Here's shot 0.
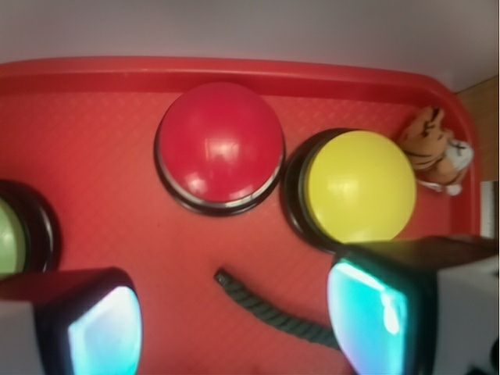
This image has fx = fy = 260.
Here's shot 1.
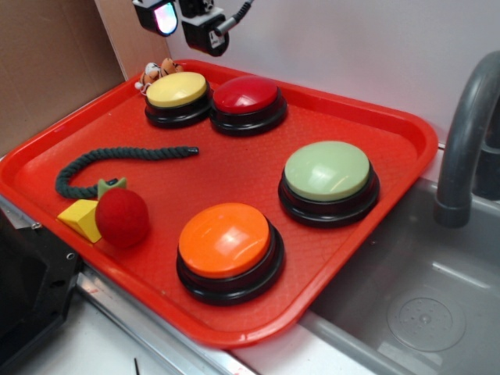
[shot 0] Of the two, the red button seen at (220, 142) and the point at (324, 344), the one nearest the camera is the red button seen at (220, 142).
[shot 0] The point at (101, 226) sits 17.1 centimeters from the camera.
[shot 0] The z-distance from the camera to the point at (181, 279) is 17.3 centimeters.
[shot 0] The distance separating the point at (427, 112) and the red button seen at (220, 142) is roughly 14.9 centimeters.
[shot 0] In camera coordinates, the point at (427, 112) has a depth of 17.2 centimeters.
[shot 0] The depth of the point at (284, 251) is 17.9 centimeters.
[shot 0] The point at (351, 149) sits 15.0 centimeters from the camera.
